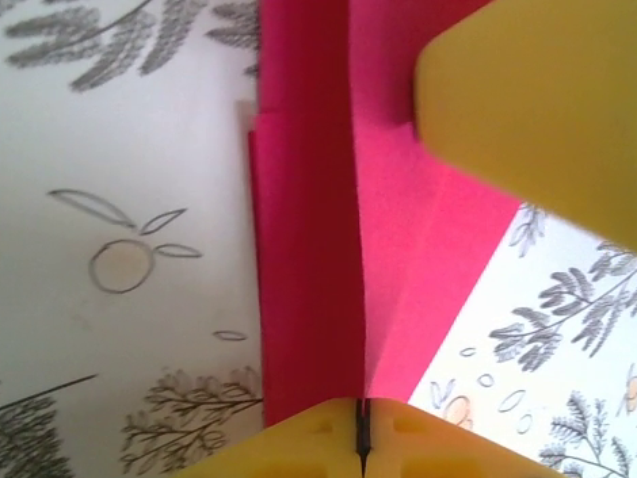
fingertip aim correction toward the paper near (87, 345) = Left 39 mm and up 25 mm
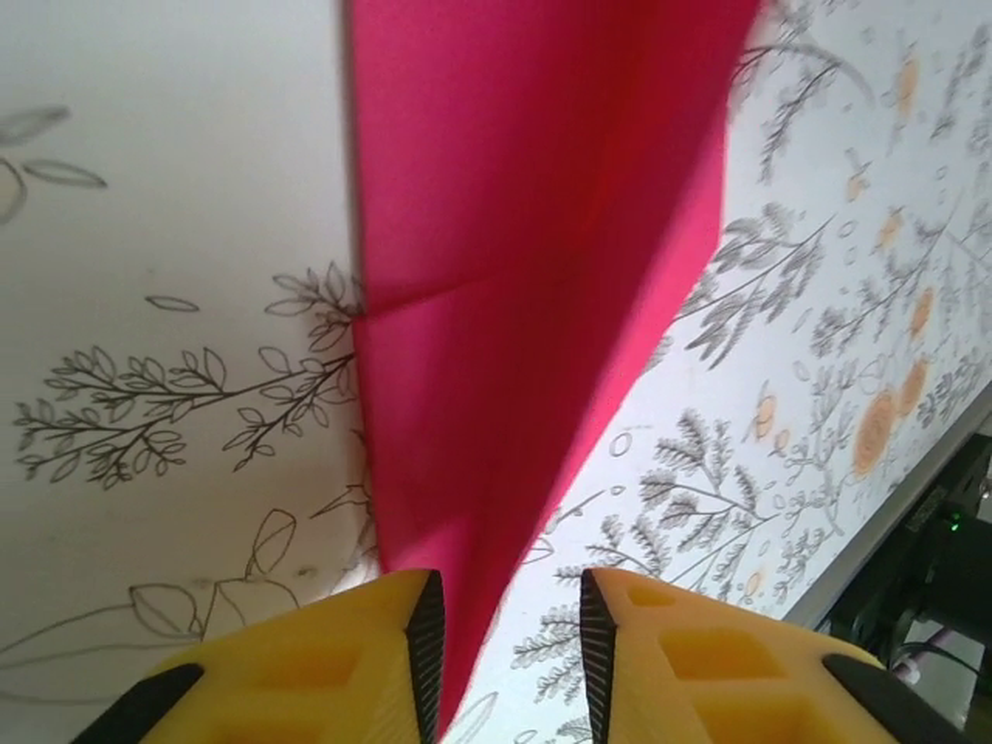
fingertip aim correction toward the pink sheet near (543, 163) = Right 5 mm and up 59 mm
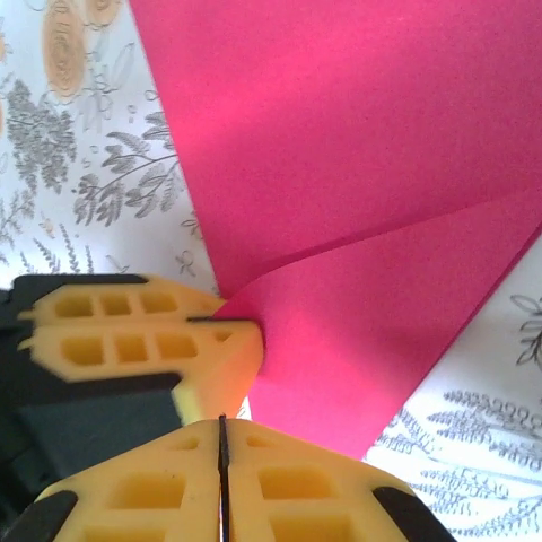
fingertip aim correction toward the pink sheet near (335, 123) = Right 27 mm and up 59 mm
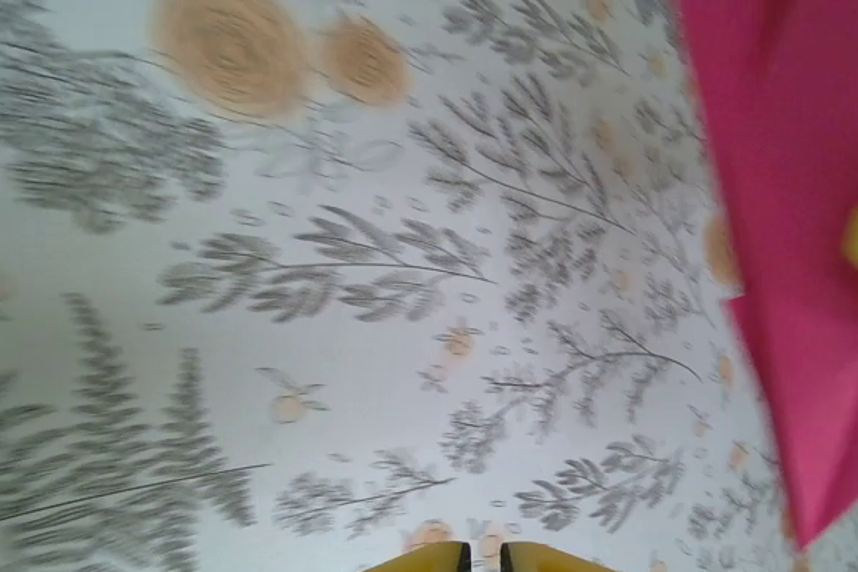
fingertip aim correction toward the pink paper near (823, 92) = Right 89 mm and up 69 mm
